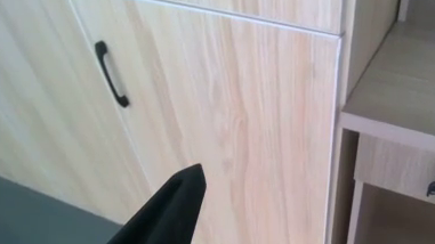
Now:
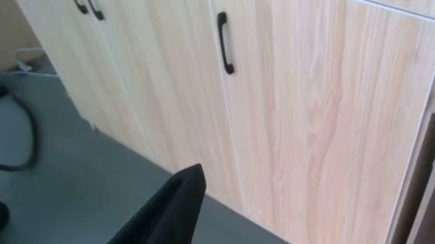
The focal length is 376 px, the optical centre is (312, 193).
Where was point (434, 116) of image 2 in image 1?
[345, 131]
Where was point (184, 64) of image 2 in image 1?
[73, 99]
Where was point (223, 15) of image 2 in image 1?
[101, 44]
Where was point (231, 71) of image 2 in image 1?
[125, 103]
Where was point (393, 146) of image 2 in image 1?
[310, 164]
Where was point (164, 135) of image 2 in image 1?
[72, 175]
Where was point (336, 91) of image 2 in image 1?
[240, 115]
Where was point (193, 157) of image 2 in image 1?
[109, 196]
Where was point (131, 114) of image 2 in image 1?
[30, 157]
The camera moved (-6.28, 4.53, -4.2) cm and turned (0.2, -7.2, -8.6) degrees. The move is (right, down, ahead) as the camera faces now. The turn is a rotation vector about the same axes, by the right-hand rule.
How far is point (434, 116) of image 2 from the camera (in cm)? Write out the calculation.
In image 1: (345, 131)
Lens distortion: small
Without the rotation = (345, 131) rotated by (-0.2, 7.2, 8.6) degrees = (402, 140)
Parallax in x = 402 - 434 = -32 px
Pixels from centre = 402 - 312 = 90 px
Depth = (focal length × move right - pixels from centre × move ahead) / parallax = (376 × (-6.28) - 90 × (-4.2)) / (-32) = (-2361.28 - (-378)) / (-32) = -1983.28 / (-32) = 62.0 cm
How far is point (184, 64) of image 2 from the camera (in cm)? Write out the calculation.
In image 1: (73, 99)
Lens distortion: small
Without the rotation = (73, 99) rotated by (-0.2, 7.2, 8.6) degrees = (150, 77)
Parallax in x = 150 - 184 = -34 px
Pixels from centre = 150 - 312 = -162 px
Depth = (focal length × move right - pixels from centre × move ahead) / parallax = (376 × (-6.28) - (-162) × (-4.2)) / (-34) = (-2361.28 - 680.4) / (-34) = -3041.68 / (-34) = 89.5 cm
